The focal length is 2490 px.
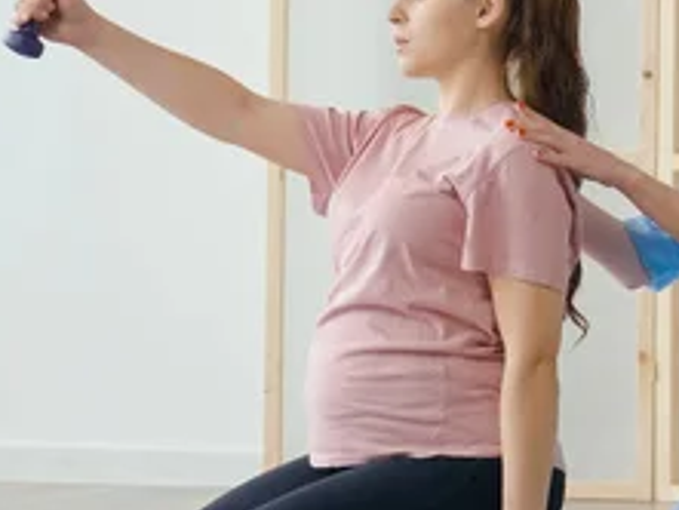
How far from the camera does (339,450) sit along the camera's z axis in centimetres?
326

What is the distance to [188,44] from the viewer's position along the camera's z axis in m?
6.30

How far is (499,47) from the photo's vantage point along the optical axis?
331 cm

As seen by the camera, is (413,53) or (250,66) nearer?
(413,53)

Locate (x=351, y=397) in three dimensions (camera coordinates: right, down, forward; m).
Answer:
(0.02, 0.19, 3.24)

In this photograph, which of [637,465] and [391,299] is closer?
[391,299]

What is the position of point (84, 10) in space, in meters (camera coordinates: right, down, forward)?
(-0.33, -0.31, 3.19)

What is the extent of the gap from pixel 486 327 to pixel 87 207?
3232mm

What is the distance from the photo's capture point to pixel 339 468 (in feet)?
10.7

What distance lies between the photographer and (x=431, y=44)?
10.8 feet

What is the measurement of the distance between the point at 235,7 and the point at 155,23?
210 mm

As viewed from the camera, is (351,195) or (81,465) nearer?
(351,195)

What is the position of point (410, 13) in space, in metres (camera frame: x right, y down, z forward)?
(0.09, -0.32, 3.30)

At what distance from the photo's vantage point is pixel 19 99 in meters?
6.41

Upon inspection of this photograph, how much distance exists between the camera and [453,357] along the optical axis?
321 cm

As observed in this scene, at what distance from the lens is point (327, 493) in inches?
124

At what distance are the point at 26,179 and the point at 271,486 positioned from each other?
3146 mm

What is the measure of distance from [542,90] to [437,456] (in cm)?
51

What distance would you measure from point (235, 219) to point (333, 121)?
287 centimetres

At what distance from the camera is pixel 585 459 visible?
19.5ft

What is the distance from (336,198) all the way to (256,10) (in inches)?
117
